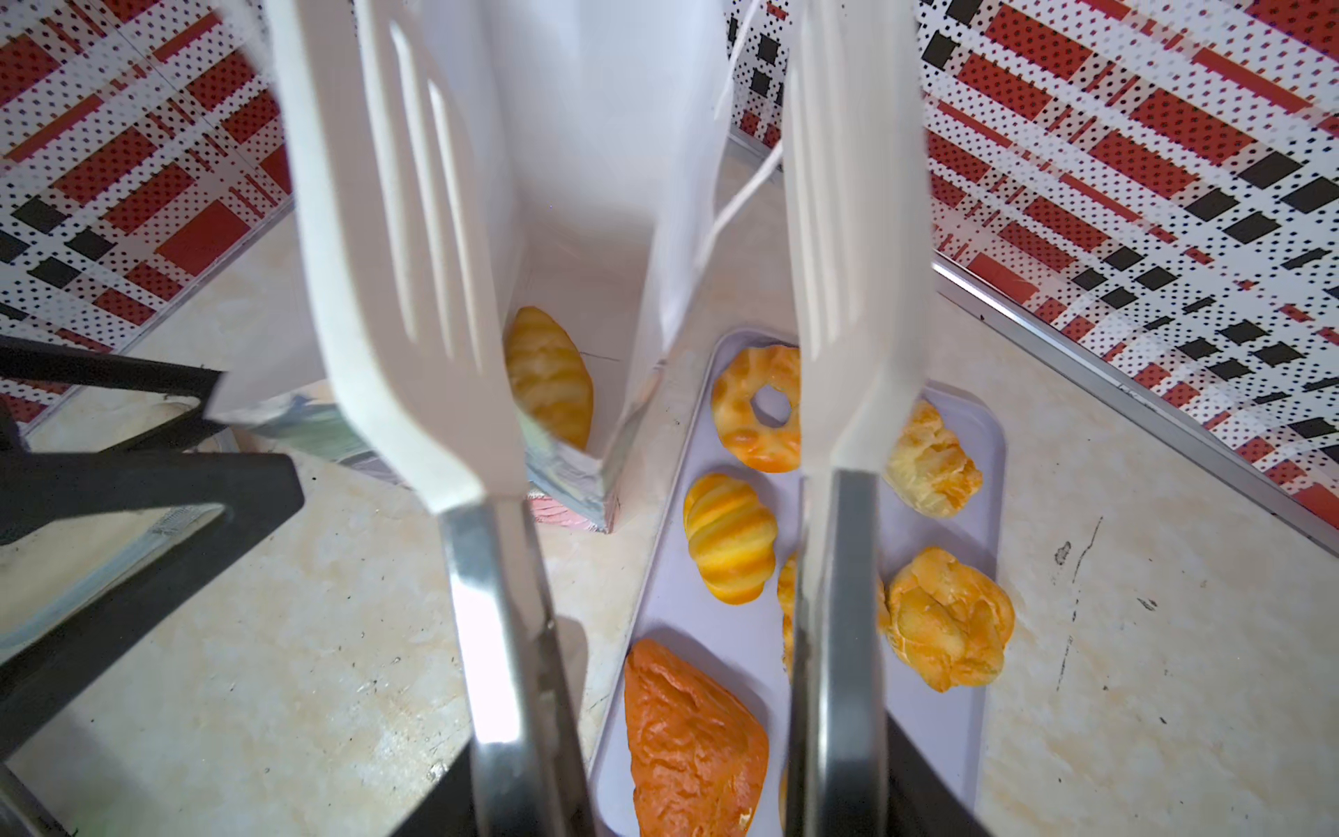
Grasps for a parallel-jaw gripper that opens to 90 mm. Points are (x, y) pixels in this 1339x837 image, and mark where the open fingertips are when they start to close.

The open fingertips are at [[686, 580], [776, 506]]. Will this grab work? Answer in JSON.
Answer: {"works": true}

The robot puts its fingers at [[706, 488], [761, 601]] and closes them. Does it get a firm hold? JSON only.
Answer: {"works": false, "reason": "slips"}

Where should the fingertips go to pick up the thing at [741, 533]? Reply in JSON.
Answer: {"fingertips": [[681, 569], [773, 504]]}

